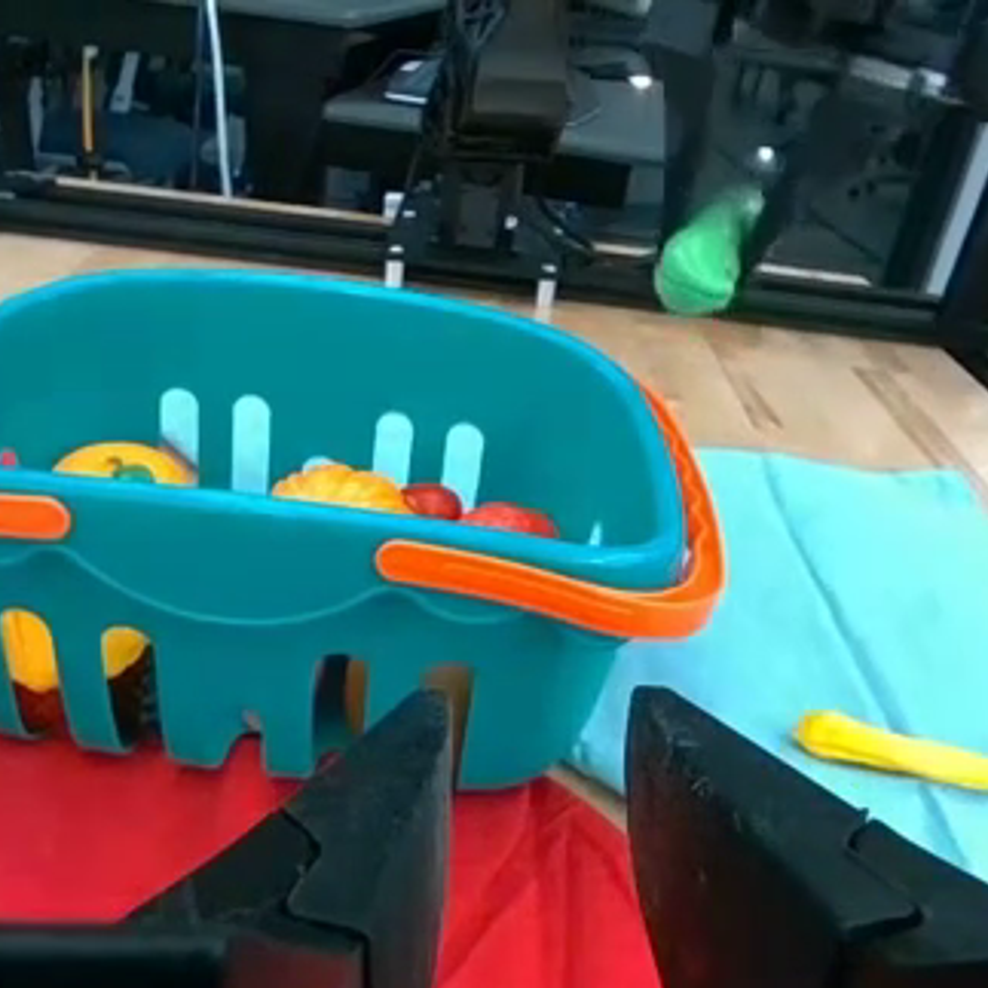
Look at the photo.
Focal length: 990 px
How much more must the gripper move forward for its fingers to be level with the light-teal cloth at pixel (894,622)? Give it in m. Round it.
Around 0.27 m
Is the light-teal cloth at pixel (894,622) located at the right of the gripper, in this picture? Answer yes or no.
Yes
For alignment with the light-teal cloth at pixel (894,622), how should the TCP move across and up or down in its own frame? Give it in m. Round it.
0.17 m right, 0.10 m down
